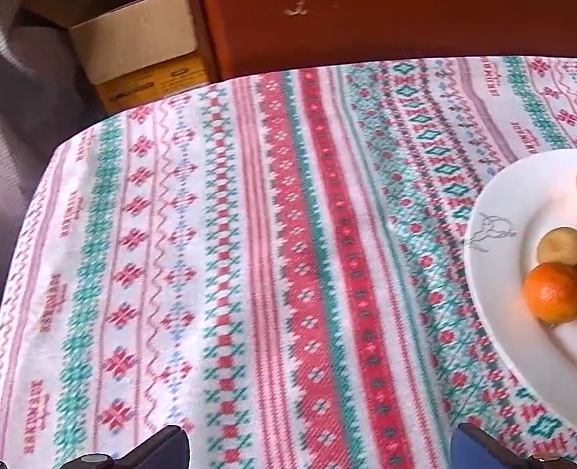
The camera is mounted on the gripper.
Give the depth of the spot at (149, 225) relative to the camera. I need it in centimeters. Around 29.8 centimeters.
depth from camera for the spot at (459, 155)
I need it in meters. The depth is 0.294 meters.
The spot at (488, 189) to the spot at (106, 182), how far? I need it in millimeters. It comes to 250 millimeters.
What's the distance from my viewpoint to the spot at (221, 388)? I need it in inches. 8.4 inches or so.
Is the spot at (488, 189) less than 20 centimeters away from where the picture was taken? no
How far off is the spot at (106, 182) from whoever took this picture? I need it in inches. About 13.0 inches from the camera.
